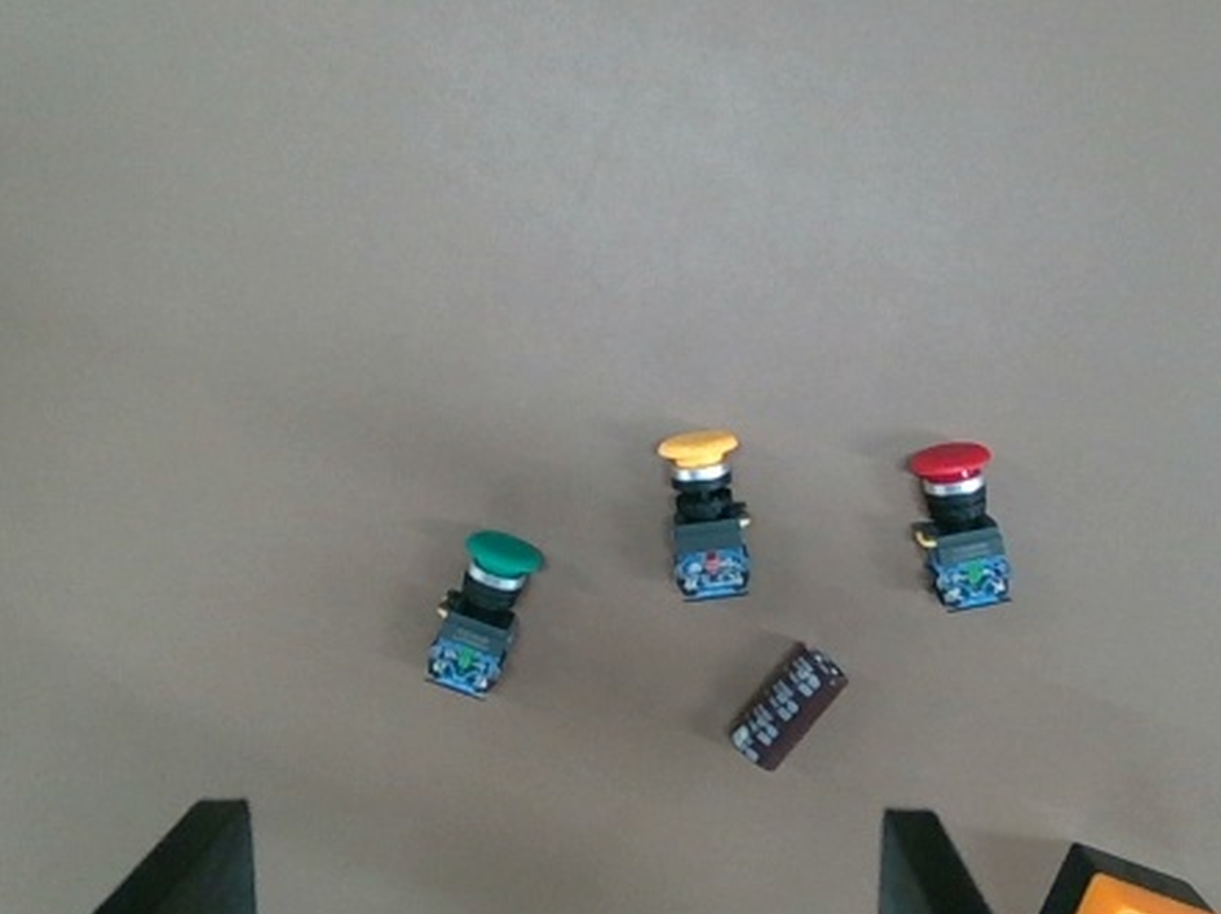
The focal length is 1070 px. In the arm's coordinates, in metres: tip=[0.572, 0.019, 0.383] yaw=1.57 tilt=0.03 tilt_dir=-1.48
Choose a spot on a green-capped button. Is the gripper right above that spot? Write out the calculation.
Green-capped button: at (484, 611)
Where the gripper would land: (638, 474)
Gap right in the picture: about -0.077 m
Gap up in the picture: about -0.064 m
Picture right, in the arm's axes = (cos(yaw), sin(yaw)) = (cos(1.57), sin(1.57)) = (0.001, 1.000)
Picture up, in the arm's axes = (-sin(yaw), cos(yaw)) = (-1.000, 0.001)
Move = gap right * picture right + gap up * picture up = -0.077 * (0.001, 1.000) + (-0.064) * (-1.000, 0.001) = (0.064, -0.077) m
Goal = tip + move = (0.572, 0.019) + (0.064, -0.077) = (0.636, -0.058) m
Distance to move = sqrt(0.064^2 + (-0.077)^2) = 0.100 m
Lined up (within 0.02 m)? 0.100 >= 0.02, so no
